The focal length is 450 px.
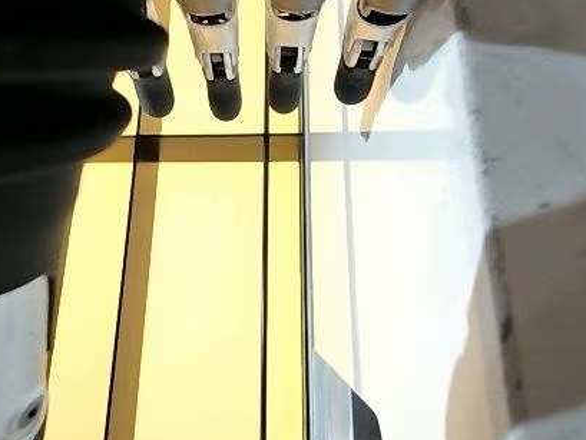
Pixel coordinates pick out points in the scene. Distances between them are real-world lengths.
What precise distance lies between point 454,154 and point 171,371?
1.818 feet

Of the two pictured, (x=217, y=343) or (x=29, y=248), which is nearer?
(x=29, y=248)

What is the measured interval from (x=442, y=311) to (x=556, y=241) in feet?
0.087

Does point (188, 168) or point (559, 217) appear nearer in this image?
point (559, 217)

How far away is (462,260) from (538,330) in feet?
0.051

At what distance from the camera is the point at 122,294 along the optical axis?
586mm

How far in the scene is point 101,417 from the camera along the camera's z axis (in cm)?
55.4

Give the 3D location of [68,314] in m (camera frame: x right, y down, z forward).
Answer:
(-0.301, 0.127, 0.578)

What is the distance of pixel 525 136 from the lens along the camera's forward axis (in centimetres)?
7.8

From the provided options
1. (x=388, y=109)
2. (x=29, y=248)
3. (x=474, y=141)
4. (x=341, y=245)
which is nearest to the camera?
(x=29, y=248)

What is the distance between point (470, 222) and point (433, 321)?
29 millimetres

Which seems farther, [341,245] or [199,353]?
[199,353]

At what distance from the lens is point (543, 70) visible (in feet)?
0.264

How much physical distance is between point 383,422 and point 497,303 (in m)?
0.096

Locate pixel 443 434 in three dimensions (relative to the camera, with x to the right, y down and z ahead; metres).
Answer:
(0.030, 0.044, 0.098)

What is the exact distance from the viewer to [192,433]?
55.5 centimetres

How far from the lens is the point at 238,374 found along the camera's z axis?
0.568m

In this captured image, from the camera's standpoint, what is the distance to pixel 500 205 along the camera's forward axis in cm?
7.6

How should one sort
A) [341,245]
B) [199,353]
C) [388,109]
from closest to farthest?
[388,109] → [341,245] → [199,353]

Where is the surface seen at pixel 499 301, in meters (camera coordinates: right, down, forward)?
(0.031, 0.012, 0.074)

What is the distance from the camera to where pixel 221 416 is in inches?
22.02

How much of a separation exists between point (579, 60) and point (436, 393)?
0.067 m

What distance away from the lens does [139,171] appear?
24.29 inches
